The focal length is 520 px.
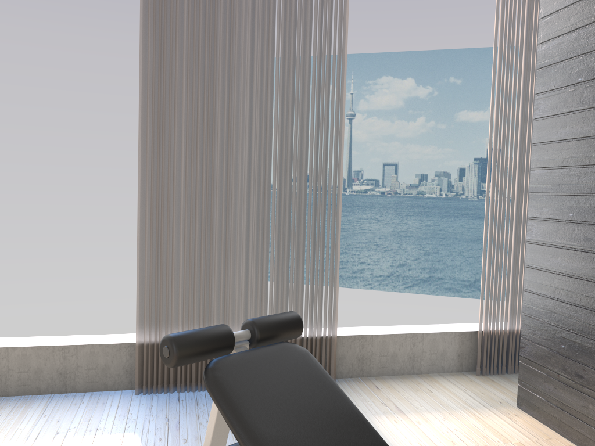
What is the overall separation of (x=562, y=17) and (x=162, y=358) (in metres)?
2.39

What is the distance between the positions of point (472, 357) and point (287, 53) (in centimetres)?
218

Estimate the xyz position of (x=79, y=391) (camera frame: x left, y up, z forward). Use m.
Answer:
(1.17, -0.90, 2.75)

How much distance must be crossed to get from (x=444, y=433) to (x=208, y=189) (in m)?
1.68

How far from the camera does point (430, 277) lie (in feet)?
103

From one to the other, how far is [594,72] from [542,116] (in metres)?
0.35

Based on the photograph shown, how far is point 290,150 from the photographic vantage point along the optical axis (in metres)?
2.85

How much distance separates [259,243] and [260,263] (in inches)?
4.3

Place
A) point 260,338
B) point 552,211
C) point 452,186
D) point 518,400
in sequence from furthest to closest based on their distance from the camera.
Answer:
point 452,186, point 518,400, point 552,211, point 260,338

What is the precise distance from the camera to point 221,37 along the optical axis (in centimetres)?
272

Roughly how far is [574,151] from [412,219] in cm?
2967

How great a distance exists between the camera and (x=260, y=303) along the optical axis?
287 centimetres

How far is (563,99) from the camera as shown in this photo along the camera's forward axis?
8.03 feet

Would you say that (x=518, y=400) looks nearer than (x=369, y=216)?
Yes

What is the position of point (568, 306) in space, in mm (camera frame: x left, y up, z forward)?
(-1258, -390, 2391)

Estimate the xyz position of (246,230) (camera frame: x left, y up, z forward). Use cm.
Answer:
(28, -4, 283)

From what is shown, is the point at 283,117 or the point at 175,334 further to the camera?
the point at 283,117

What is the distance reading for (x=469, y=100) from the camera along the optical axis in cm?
3019

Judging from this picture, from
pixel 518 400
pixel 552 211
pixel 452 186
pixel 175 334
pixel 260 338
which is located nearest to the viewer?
pixel 175 334

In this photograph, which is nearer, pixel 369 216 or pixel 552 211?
pixel 552 211

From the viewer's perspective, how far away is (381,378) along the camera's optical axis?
3.11 m

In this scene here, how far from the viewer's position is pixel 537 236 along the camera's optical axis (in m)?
2.60

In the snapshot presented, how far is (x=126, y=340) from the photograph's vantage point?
112 inches
